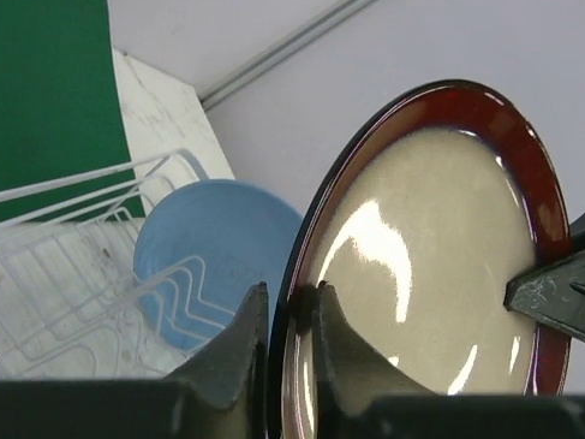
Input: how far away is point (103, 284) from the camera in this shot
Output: About 45.2 centimeters
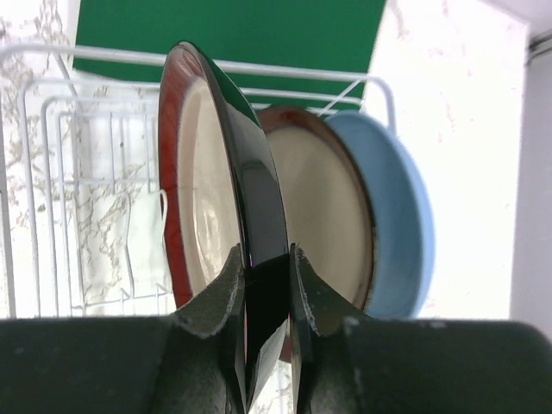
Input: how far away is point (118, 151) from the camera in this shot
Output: About 33.1 centimeters
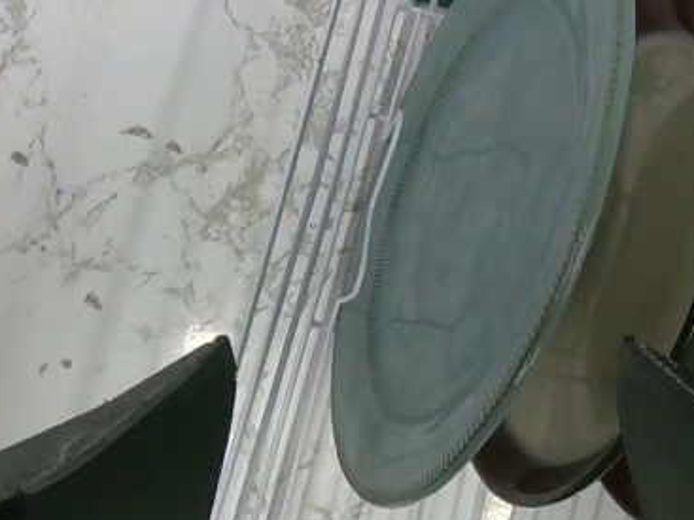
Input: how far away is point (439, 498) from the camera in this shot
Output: About 37.7 centimeters
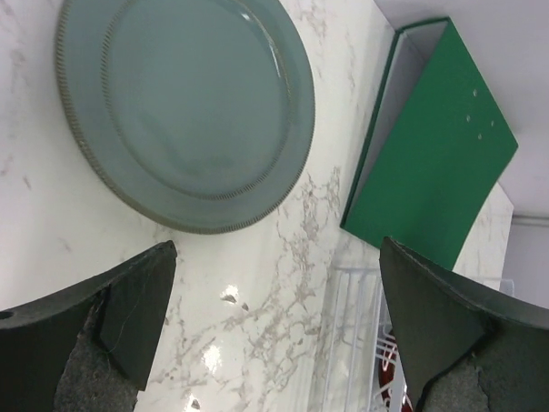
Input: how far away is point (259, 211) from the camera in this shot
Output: About 31.1 centimeters
